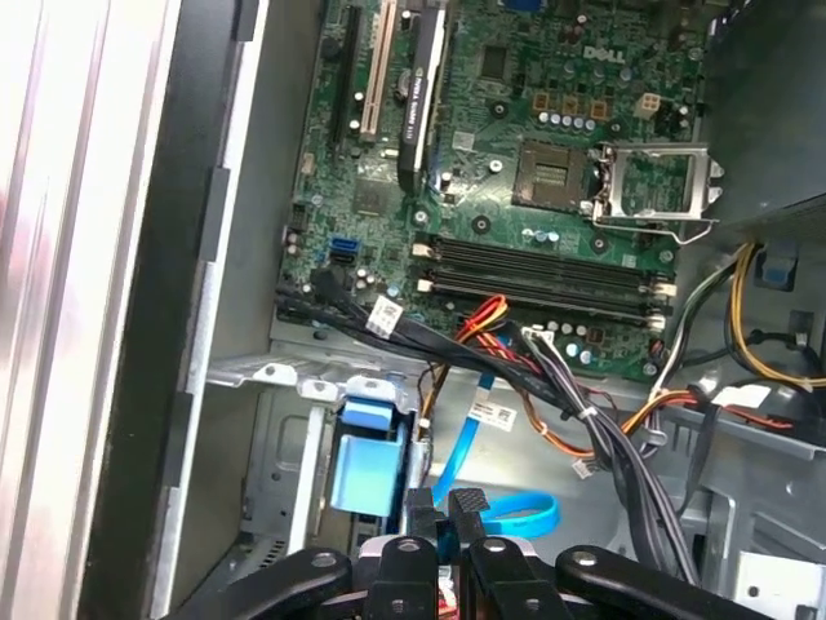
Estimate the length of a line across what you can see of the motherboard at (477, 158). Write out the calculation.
Actual size ≈ 24.4 cm
Edge pixels: (307, 127), (689, 197)
Size in the image = √((689 - 307)² + (197 - 127)²) = 388 px
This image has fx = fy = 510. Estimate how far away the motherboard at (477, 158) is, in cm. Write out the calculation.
Distance = focal length × actual size / size in the image = 510 × 24.4 / 388 = 32.1 cm
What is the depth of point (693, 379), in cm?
32.8
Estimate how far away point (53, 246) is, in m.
0.345
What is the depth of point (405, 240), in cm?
32.4
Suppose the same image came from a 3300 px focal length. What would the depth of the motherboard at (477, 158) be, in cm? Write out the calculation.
Distance = focal length × actual size / size in the image = 3300 × 24.4 / 388 = 207.5 cm
